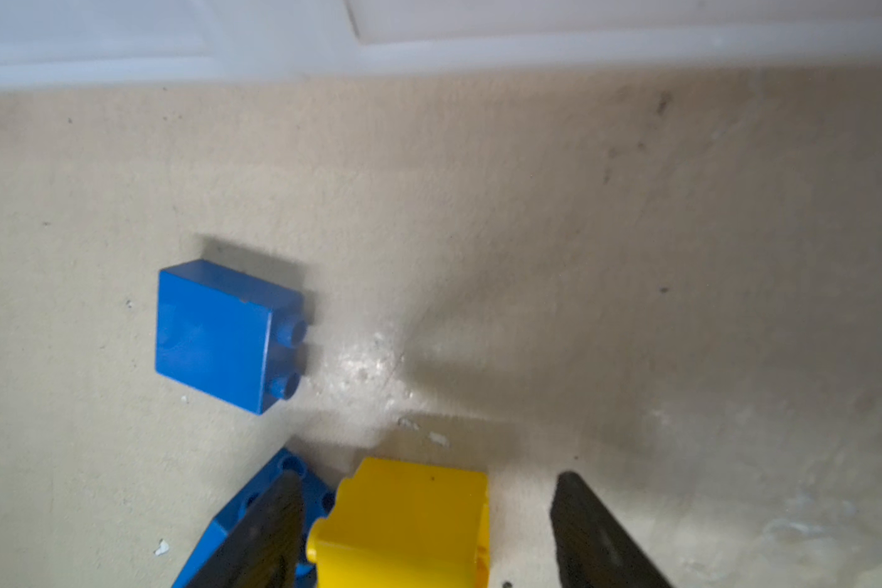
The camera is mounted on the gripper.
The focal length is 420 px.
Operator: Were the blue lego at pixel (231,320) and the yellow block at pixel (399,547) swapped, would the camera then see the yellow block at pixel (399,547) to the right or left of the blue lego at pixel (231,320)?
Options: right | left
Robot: left
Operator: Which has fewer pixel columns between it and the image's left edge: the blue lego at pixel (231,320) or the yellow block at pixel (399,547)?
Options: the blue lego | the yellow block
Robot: the blue lego
